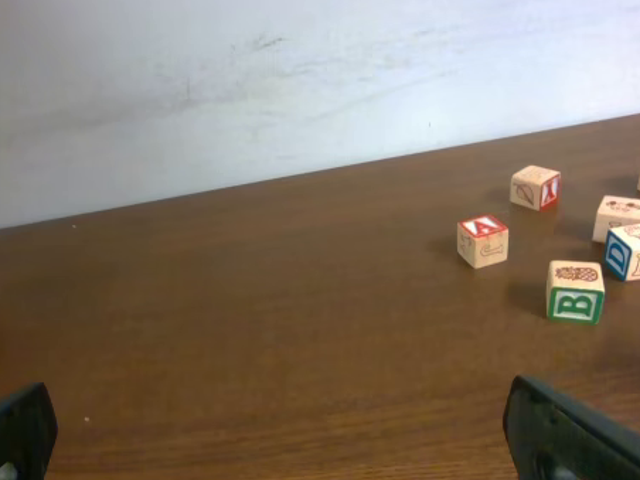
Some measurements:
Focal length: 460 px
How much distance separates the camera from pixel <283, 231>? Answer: ~19.9 in.
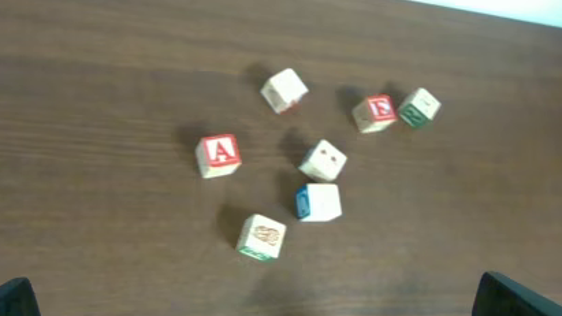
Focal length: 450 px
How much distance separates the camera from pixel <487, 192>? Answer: ~21.5 in.
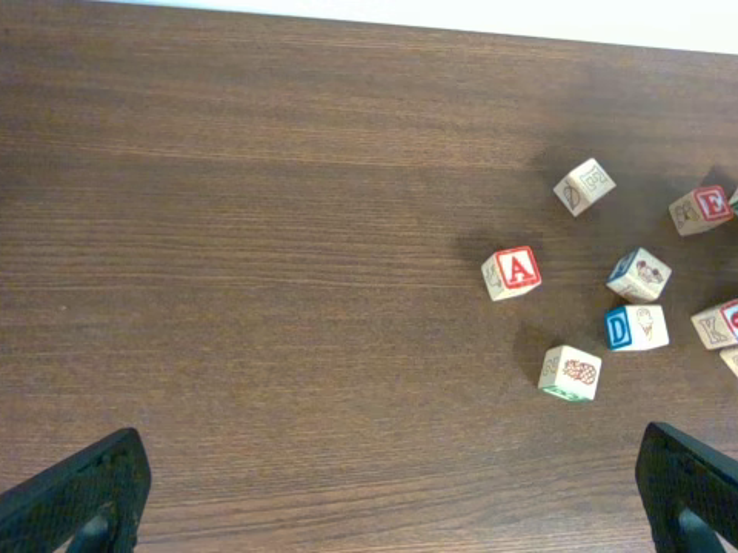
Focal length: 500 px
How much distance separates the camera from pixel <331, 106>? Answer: ~16.8 in.
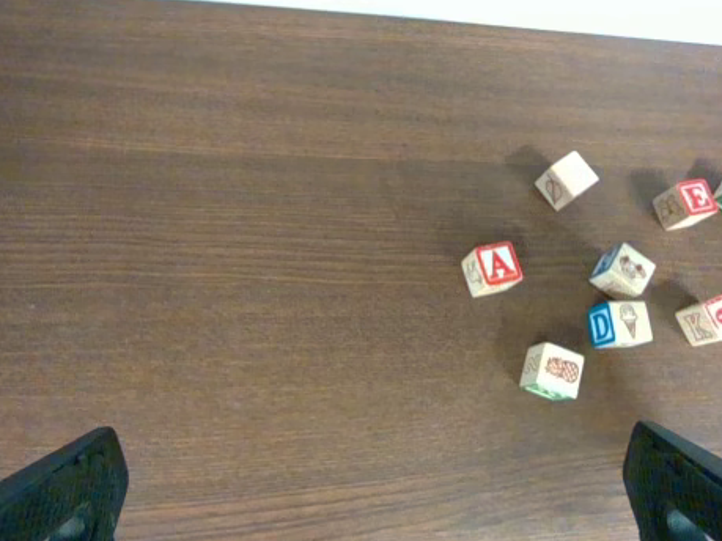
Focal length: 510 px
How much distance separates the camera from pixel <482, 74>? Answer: ~18.1 in.
